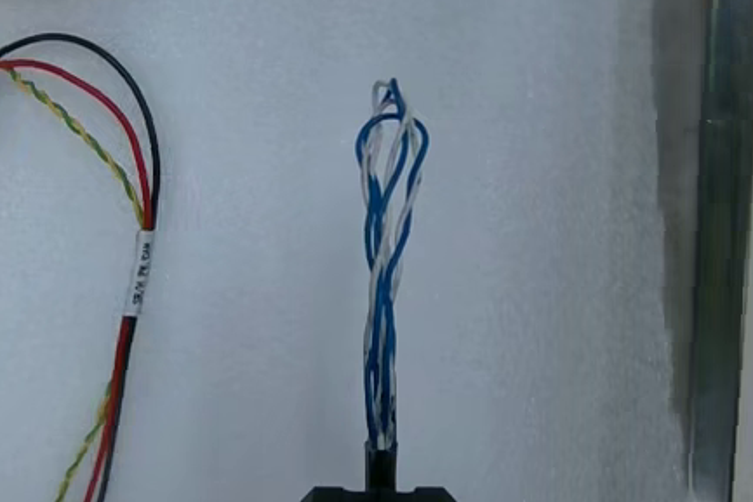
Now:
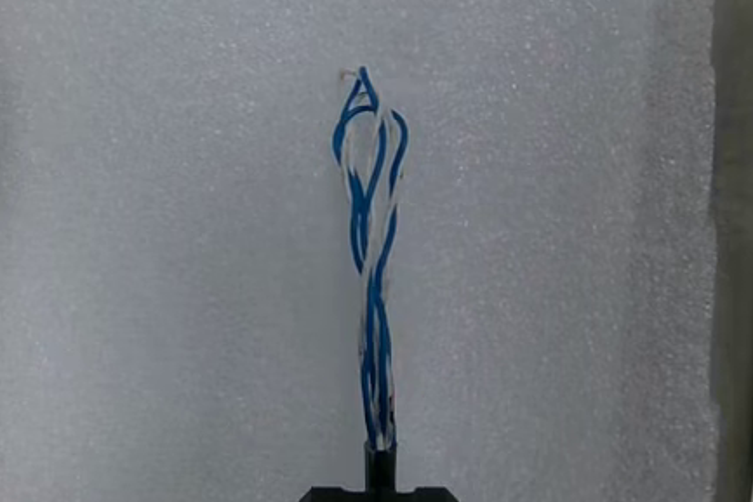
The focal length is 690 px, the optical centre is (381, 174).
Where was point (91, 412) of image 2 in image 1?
[232, 363]
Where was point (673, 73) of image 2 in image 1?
[631, 112]
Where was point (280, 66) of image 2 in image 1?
[363, 116]
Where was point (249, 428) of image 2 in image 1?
[345, 371]
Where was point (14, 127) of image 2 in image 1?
[181, 163]
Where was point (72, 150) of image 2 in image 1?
[220, 178]
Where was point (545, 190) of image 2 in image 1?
[546, 195]
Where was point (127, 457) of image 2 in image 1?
[258, 395]
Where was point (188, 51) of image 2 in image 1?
[300, 108]
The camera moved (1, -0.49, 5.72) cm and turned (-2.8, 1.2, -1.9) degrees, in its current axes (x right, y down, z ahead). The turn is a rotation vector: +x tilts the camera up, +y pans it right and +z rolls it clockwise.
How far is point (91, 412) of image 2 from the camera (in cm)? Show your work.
In image 1: (232, 363)
Lens distortion: small
Corrected for the turn = (232, 363) rotated by (2.8, -1.2, 1.9) degrees = (213, 323)
Disparity in x = 213 - 91 = 122 px
Pixels from centre = 213 - 381 = -168 px
Depth = (focal length * move right - pixels from centre * move ahead) / disparity = (690 * 1 - (-168) * 5.72) / 122 = (690 - (-960.96)) / 122 = 1650.96 / 122 = 13.5 cm
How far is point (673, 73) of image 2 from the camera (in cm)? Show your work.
In image 1: (631, 112)
Lens distortion: small
Corrected for the turn = (631, 112) rotated by (2.8, -1.2, 1.9) degrees = (619, 87)
Disparity in x = 619 - 673 = -54 px
Pixels from centre = 619 - 381 = 238 px
Depth = (focal length * move right - pixels from centre * move ahead) / disparity = (690 * 1 - 238 * 5.72) / (-54) = (690 - 1361.36) / (-54) = -671.36 / (-54) = 12.4 cm
